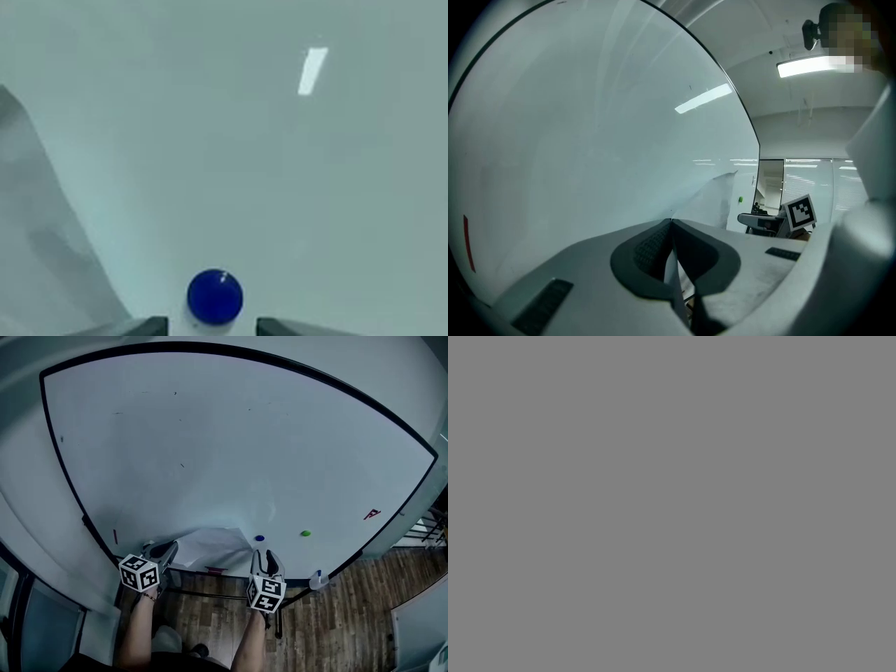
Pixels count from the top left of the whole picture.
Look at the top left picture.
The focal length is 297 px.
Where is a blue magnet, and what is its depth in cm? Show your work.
Pixel: (214, 297)
Endpoints: (188, 298), (241, 298)
Size in pixels = 241 - 188 = 53 px
Real size ≈ 2.8 cm
Distance = focal length * real size / size in pixels = 297 * 2.8 / 53 = 15.7 cm
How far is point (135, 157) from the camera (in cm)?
17.3
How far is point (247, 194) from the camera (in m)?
0.16
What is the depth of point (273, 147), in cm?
15.9
